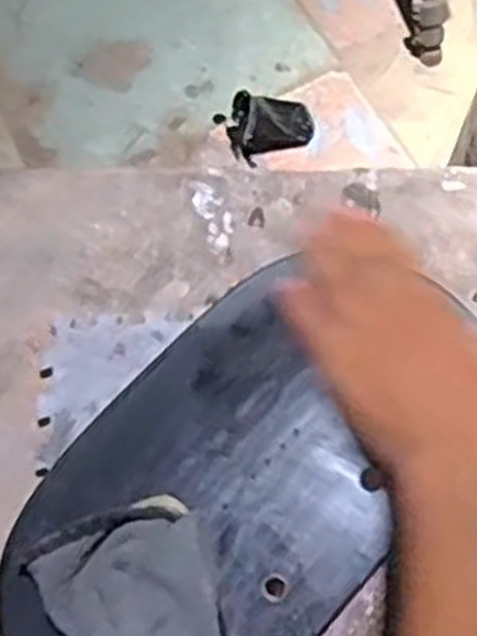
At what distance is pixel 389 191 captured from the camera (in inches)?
23.72

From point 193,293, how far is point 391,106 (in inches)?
23.47

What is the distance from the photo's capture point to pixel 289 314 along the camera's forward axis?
516 millimetres

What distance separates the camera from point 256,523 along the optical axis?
1.586 feet

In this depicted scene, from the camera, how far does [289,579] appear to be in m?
0.475

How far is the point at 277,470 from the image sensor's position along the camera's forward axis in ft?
1.617

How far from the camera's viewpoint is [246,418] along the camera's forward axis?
19.89 inches

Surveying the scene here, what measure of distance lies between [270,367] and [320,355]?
35 mm

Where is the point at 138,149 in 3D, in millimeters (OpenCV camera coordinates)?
(-119, -204, 1087)

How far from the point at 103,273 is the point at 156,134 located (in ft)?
1.746

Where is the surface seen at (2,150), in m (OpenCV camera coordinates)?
(-0.285, -0.204, 1.103)

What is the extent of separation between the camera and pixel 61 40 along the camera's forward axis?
44.92 inches

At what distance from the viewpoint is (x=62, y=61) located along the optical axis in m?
1.133

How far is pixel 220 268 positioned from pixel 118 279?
6.6cm

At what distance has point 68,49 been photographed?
1139 mm

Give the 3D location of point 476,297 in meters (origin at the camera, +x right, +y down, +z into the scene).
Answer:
(0.149, -0.014, 0.567)

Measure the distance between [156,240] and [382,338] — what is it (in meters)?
0.185
